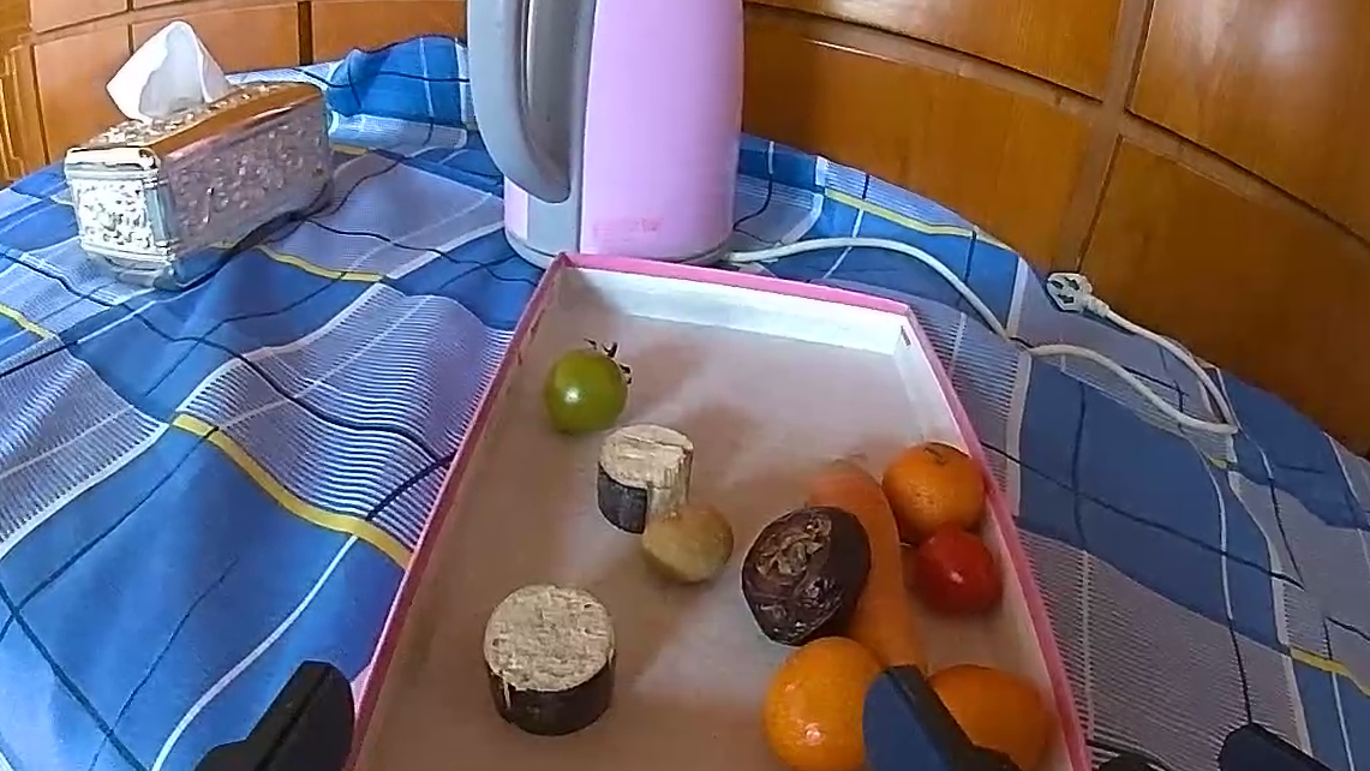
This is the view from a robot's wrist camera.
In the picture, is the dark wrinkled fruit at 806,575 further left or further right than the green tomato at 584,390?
right
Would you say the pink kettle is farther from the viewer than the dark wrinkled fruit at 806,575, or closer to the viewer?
farther
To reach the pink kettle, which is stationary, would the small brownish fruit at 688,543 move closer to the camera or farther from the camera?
farther
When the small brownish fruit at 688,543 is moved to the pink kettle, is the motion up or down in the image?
up
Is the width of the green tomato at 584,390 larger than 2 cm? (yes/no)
yes
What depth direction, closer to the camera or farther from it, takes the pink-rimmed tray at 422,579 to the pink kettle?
farther
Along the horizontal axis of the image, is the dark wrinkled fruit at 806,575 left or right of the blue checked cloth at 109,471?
right
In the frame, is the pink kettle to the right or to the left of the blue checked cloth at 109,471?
right
